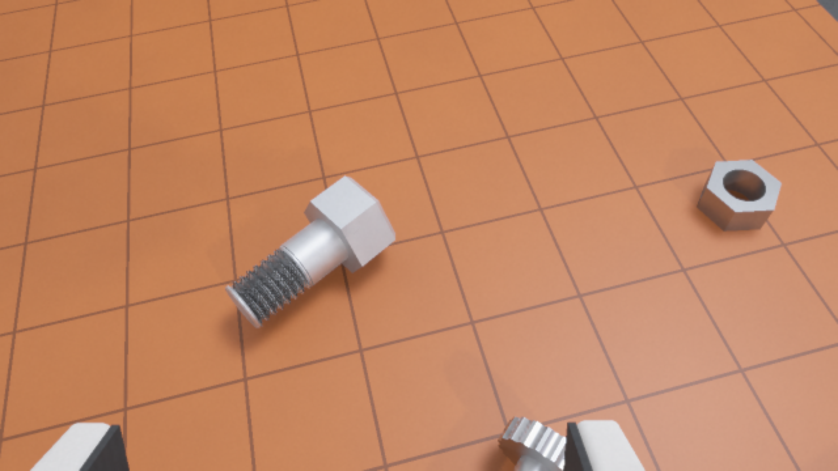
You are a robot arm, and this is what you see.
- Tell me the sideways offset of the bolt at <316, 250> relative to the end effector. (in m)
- Left 0.026 meters.
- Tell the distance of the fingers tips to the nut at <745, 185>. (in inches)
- ~8.7 inches.
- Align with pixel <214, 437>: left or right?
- Left.
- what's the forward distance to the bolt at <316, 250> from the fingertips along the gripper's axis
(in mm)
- ~127 millimeters.
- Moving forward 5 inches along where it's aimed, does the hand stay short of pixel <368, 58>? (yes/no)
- Yes.
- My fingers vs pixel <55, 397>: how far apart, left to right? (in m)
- Left 0.120 meters.
